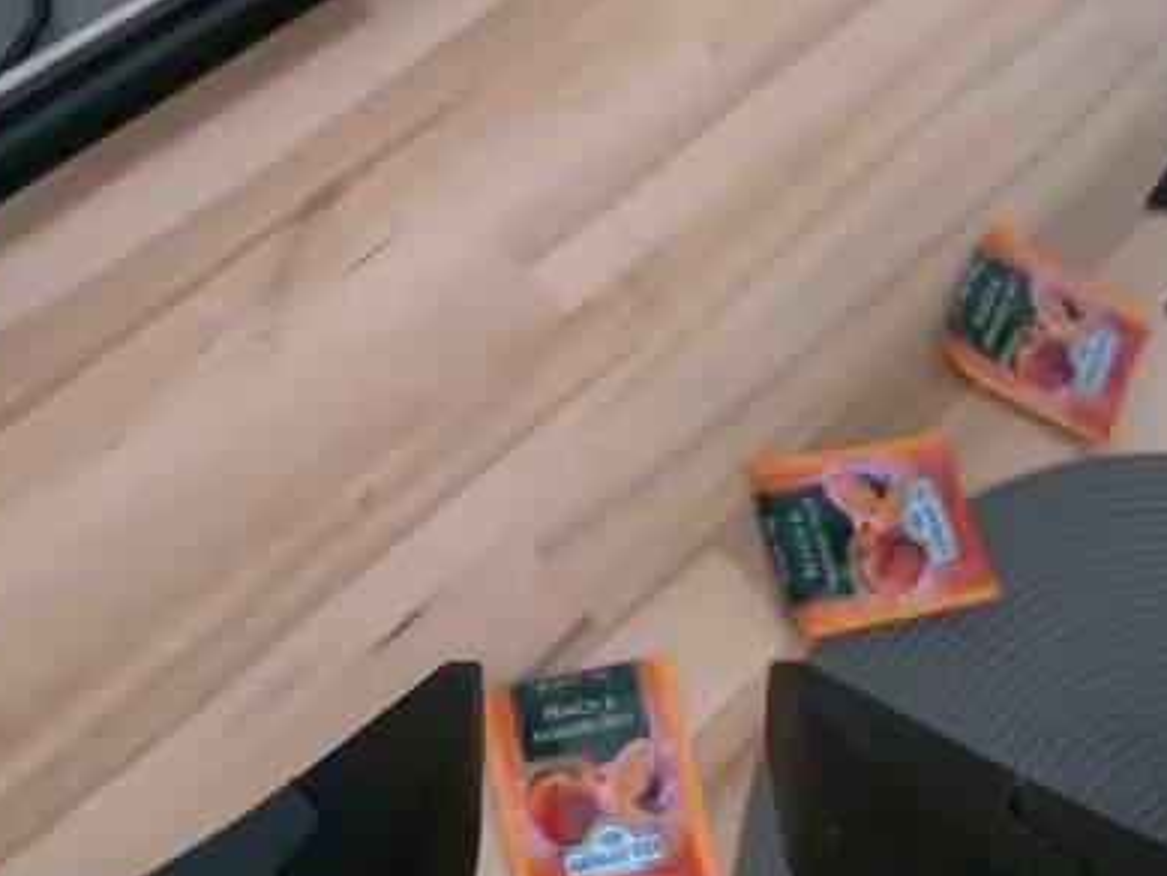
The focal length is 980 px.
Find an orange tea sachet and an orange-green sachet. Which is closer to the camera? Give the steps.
Orange tea sachet: pixel (589, 757), depth: about 31.4 cm
Orange-green sachet: pixel (1045, 343), depth: about 37.3 cm
Comparison: 31.4 < 37.3
Closer to the camera: orange tea sachet
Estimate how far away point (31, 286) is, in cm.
32.7
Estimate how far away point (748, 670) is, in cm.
33.1
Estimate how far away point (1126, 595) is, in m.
0.356
